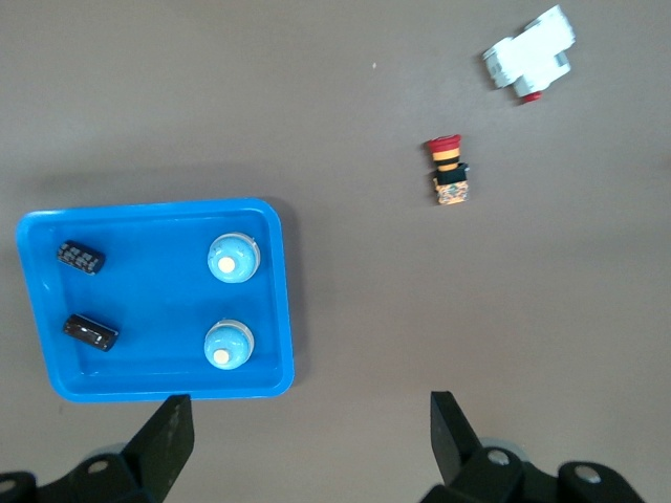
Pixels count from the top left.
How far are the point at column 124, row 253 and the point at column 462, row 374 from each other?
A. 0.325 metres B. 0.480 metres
B.
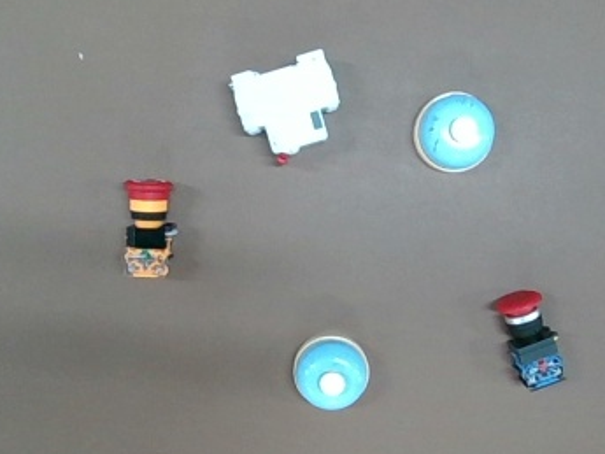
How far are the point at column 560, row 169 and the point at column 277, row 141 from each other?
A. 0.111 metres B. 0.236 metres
B.
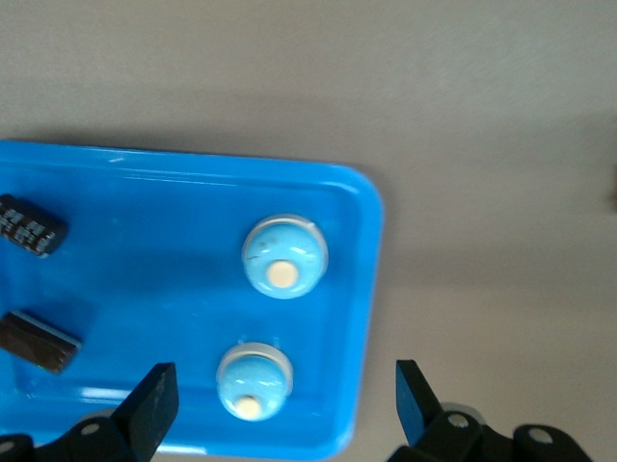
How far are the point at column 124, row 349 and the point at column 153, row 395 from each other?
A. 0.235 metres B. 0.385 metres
A.
